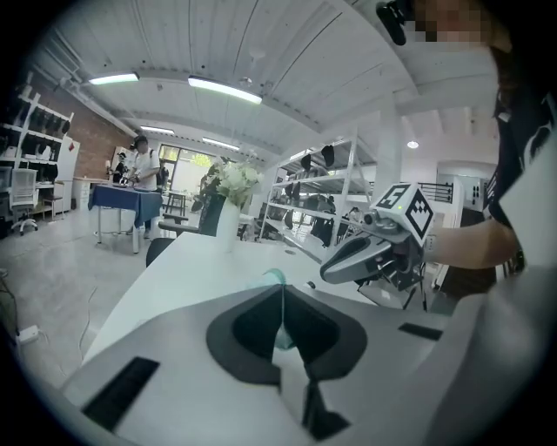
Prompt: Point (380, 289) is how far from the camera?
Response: about 111.9 cm

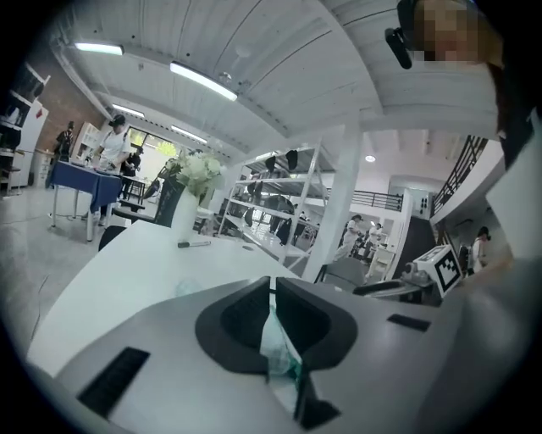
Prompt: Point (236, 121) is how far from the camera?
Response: about 270.4 cm

